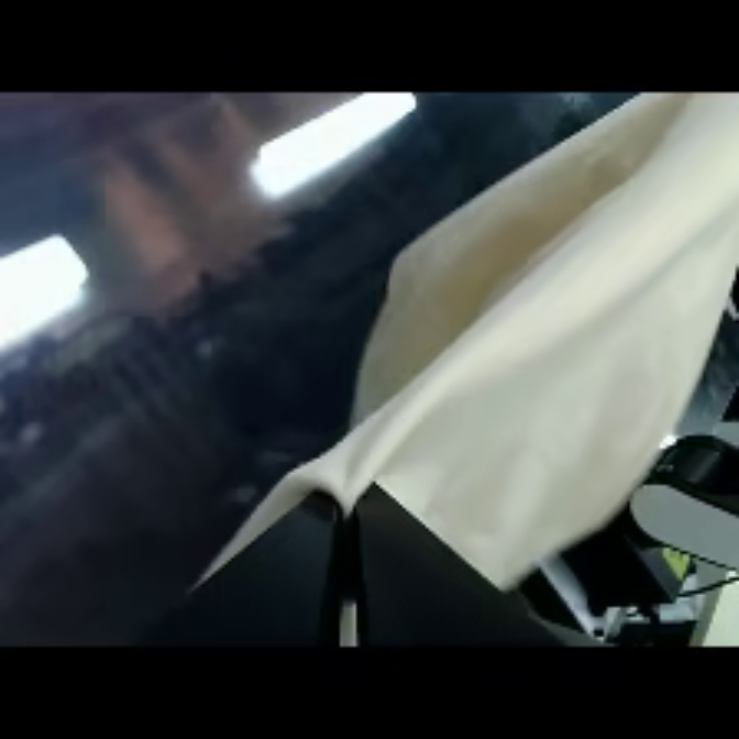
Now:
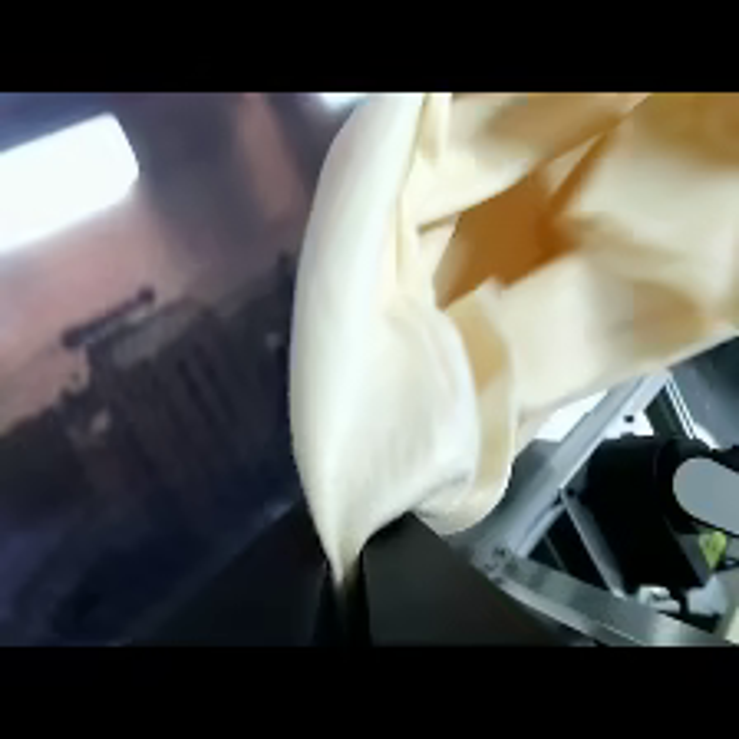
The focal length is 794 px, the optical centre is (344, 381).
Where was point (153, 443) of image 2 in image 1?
[35, 563]
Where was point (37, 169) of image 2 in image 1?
out of view
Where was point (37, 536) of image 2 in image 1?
out of view
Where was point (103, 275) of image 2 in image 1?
out of view
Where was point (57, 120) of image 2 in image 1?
out of view
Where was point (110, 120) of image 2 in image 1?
out of view
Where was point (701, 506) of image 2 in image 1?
[661, 540]
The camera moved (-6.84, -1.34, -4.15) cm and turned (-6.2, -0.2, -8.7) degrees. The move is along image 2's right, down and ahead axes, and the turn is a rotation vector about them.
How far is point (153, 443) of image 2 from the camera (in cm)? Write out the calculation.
Match in image 1: (35, 563)
Lens distortion: small
Without the rotation = (35, 563) rotated by (6.2, 0.2, 8.7) degrees = (26, 427)
Disparity in x = 26 − 153 = -127 px
Pixels from centre = 26 − 344 = -318 px
Depth = (focal length × move right − pixels from centre × move ahead) / disparity = (794 × (-6.84) − (-318) × (-4.15)) / (-127) = (-5430.96 − 1319.7) / (-127) = -6750.66 / (-127) = 53.2 cm
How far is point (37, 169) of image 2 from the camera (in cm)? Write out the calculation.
Match in image 1: out of view, so can't triangulate
Depth by eye ≈ 48.5 cm
